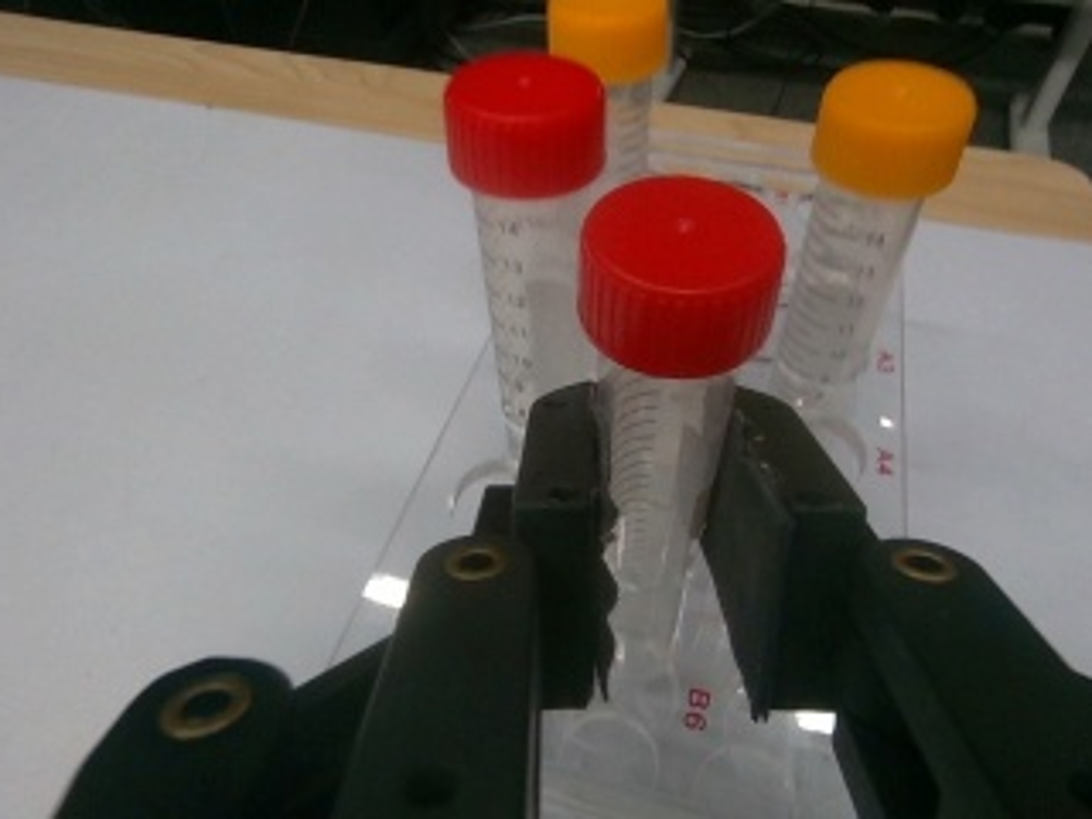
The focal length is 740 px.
Judging by the image, how wide do you think the red-capped tube is (cm)? Leave out the unit. Answer: 1.6
The red-capped tube — depth (cm)? Leave out the unit. Answer: 6.0
